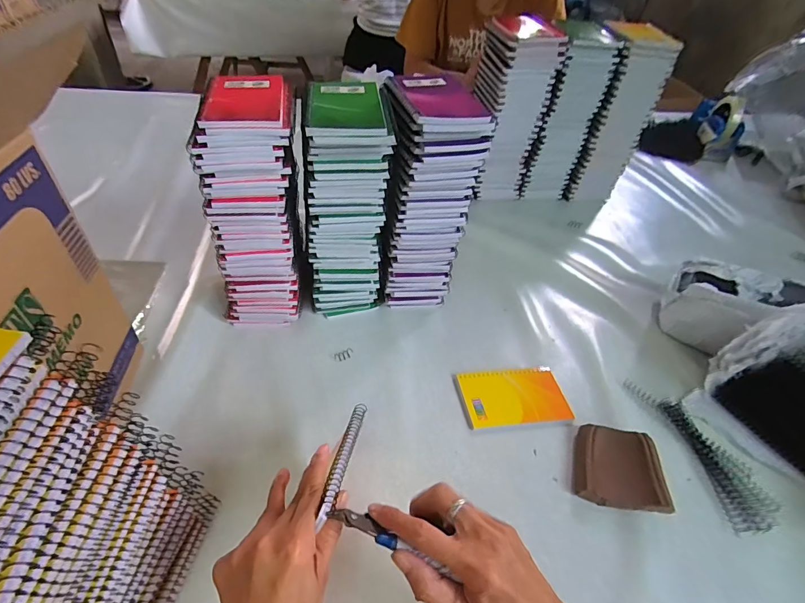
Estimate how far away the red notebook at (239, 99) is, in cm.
43.1
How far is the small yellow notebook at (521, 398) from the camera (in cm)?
51.8
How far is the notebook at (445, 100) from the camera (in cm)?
45.2
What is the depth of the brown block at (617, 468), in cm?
44.8
